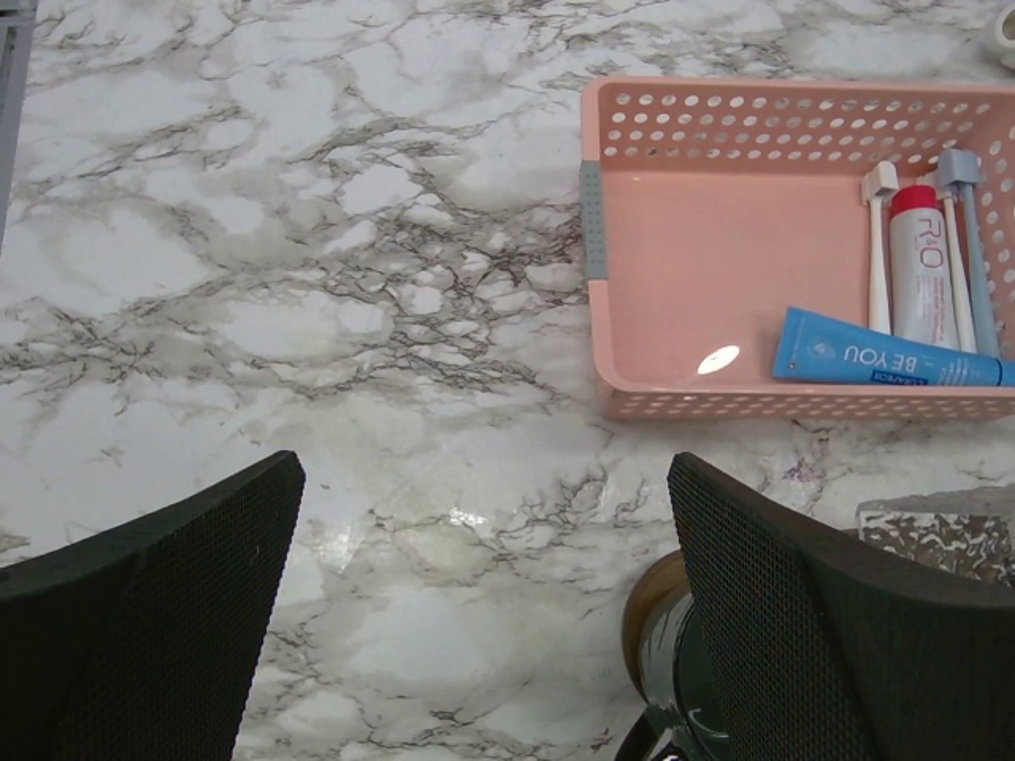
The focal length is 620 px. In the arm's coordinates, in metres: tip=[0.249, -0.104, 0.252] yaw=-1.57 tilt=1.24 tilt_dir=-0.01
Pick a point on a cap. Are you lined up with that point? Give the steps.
Cap: pixel (917, 197)
Going straight down, the gripper lands at: (486, 561)
Offset right in the picture ≈ 0.296 m
Offset up in the picture ≈ 0.239 m
Picture right, in the arm's axes = (cos(yaw), sin(yaw)) = (cos(-1.57), sin(-1.57)) = (0.001, -1.000)
Picture up, in the arm's axes = (-sin(yaw), cos(yaw)) = (1.000, 0.001)
Move = offset right × picture right + offset up × picture up = 0.296 × (0.001, -1.000) + 0.239 × (1.000, 0.001) = (0.239, -0.296) m
New position = tip + move = (0.249, -0.104) + (0.239, -0.296) = (0.488, -0.400) m
Distance to move = √(0.239² + (-0.296)²) = 0.380 m
Lined up (within 0.02 m)? 0.380 ≥ 0.02, so no
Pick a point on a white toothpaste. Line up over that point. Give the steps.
White toothpaste: pixel (922, 281)
Going straight down, the gripper lands at: (486, 561)
Offset right in the picture ≈ 0.290 m
Offset up in the picture ≈ 0.177 m
Picture right, in the arm's axes = (cos(yaw), sin(yaw)) = (cos(-1.57), sin(-1.57)) = (0.001, -1.000)
Picture up, in the arm's axes = (-sin(yaw), cos(yaw)) = (1.000, 0.001)
Move = offset right × picture right + offset up × picture up = 0.290 × (0.001, -1.000) + 0.177 × (1.000, 0.001) = (0.177, -0.290) m
New position = tip + move = (0.249, -0.104) + (0.177, -0.290) = (0.426, -0.394) m
Distance to move = √(0.177² + (-0.290)²) = 0.340 m
Lined up before the move (within 0.02 m)? 0.340 ≥ 0.02, so no
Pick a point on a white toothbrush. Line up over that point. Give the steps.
White toothbrush: pixel (879, 186)
Going straight down, the gripper lands at: (486, 561)
Offset right in the picture ≈ 0.276 m
Offset up in the picture ≈ 0.253 m
Picture right, in the arm's axes = (cos(yaw), sin(yaw)) = (cos(-1.57), sin(-1.57)) = (0.001, -1.000)
Picture up, in the arm's axes = (-sin(yaw), cos(yaw)) = (1.000, 0.001)
Move = offset right × picture right + offset up × picture up = 0.276 × (0.001, -1.000) + 0.253 × (1.000, 0.001) = (0.253, -0.276) m
New position = tip + move = (0.249, -0.104) + (0.253, -0.276) = (0.502, -0.380) m
Distance to move = √(0.253² + (-0.276)²) = 0.374 m
Lined up before the move (within 0.02 m)? 0.374 ≥ 0.02, so no
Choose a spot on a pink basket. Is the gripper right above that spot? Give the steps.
Pink basket: pixel (723, 213)
Going straight down, the gripper lands at: (486, 561)
Offset right in the picture ≈ 0.171 m
Offset up in the picture ≈ 0.244 m
Picture right, in the arm's axes = (cos(yaw), sin(yaw)) = (cos(-1.57), sin(-1.57)) = (0.001, -1.000)
Picture up, in the arm's axes = (-sin(yaw), cos(yaw)) = (1.000, 0.001)
Move = offset right × picture right + offset up × picture up = 0.171 × (0.001, -1.000) + 0.244 × (1.000, 0.001) = (0.244, -0.171) m
New position = tip + move = (0.249, -0.104) + (0.244, -0.171) = (0.493, -0.275) m
Distance to move = √(0.244² + (-0.171)²) = 0.298 m
Lined up (within 0.02 m)? 0.298 ≥ 0.02, so no
